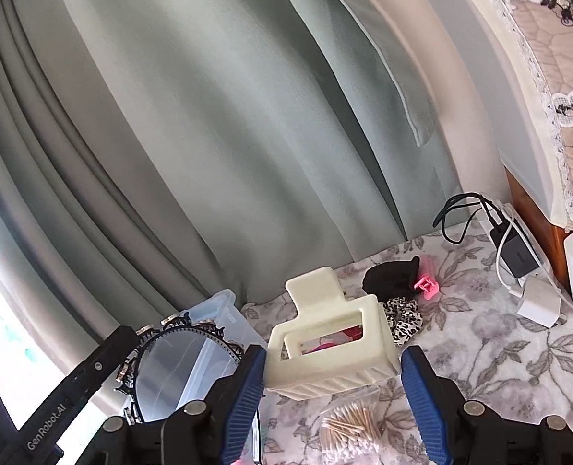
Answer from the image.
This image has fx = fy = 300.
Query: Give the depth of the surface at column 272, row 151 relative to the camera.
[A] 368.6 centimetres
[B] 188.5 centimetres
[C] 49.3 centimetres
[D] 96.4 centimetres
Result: [C] 49.3 centimetres
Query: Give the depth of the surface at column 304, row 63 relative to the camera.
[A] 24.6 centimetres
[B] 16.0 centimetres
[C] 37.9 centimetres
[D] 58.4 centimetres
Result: [C] 37.9 centimetres
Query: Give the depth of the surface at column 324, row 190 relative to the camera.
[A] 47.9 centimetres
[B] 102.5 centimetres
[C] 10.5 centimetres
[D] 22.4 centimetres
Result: [A] 47.9 centimetres
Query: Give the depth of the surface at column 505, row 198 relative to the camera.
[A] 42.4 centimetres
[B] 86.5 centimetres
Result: [A] 42.4 centimetres
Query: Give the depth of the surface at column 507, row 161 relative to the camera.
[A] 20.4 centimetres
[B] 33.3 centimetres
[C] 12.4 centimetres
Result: [B] 33.3 centimetres
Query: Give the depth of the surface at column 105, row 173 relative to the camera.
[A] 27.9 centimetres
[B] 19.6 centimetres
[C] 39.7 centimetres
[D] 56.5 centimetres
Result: [D] 56.5 centimetres
